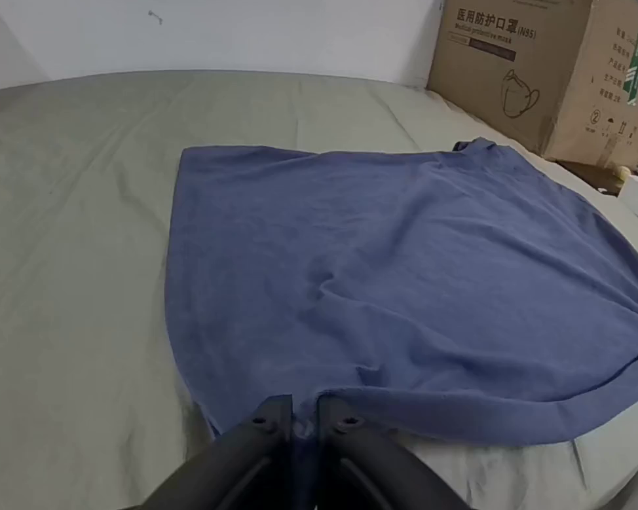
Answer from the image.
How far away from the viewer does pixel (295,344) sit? Roughly 25.1 centimetres
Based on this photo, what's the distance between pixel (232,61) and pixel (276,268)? Roughly 94.6 centimetres
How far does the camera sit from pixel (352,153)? Roughly 52.2 centimetres
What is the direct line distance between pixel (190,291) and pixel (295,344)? Roughly 9.7 centimetres
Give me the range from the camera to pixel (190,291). Roughly 28.4 centimetres
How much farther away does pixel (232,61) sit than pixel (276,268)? Roughly 69.6 centimetres
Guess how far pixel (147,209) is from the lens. Roughly 37.2 centimetres
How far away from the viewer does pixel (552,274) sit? Roughly 35.8 centimetres
